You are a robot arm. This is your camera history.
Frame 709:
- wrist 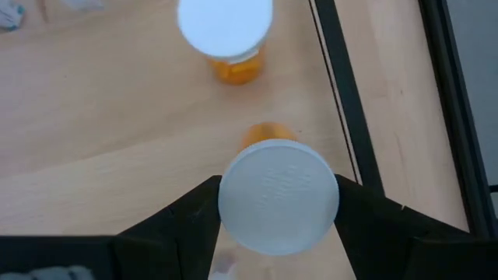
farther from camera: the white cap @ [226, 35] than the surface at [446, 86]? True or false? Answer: False.
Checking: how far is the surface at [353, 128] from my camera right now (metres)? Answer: Relative to the camera, the surface at [353, 128] sits at a depth of 0.147 m.
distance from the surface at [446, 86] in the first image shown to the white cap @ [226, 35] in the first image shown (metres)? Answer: Measured in 3D, the distance from the surface at [446, 86] in the first image shown to the white cap @ [226, 35] in the first image shown is 0.316 m.
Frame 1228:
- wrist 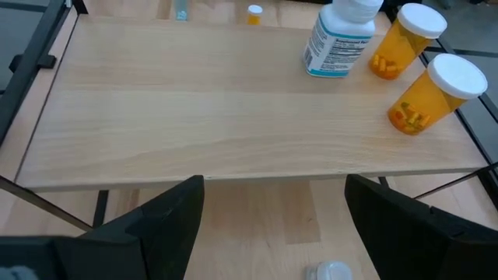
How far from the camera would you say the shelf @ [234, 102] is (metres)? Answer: The shelf @ [234, 102] is at a depth of 0.232 m.
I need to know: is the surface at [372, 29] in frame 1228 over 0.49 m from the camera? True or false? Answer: False.
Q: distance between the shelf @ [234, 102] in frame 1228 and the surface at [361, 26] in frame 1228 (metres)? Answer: The 3D distance between the shelf @ [234, 102] in frame 1228 and the surface at [361, 26] in frame 1228 comes to 0.129 m.
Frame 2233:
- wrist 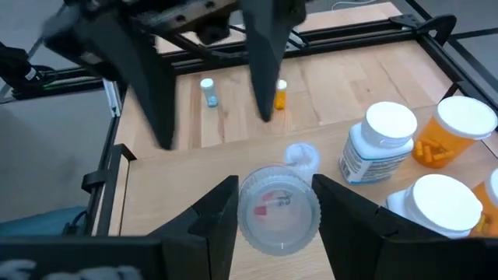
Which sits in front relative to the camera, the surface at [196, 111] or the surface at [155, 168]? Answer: Of the two, the surface at [196, 111] and the surface at [155, 168], the one nearest the camera is the surface at [155, 168].
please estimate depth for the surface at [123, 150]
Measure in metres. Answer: Relative to the camera, the surface at [123, 150] sits at a depth of 0.281 m.
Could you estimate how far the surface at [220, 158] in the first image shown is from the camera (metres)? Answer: In camera coordinates, the surface at [220, 158] in the first image shown has a depth of 0.179 m.
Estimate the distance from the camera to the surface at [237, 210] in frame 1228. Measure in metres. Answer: Measured from the camera, the surface at [237, 210] in frame 1228 is 0.327 m away.
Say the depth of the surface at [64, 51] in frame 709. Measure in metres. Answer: By my estimate, the surface at [64, 51] in frame 709 is 0.185 m from the camera.
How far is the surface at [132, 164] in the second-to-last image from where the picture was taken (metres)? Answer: The distance between the lens and the surface at [132, 164] in the second-to-last image is 0.187 m.
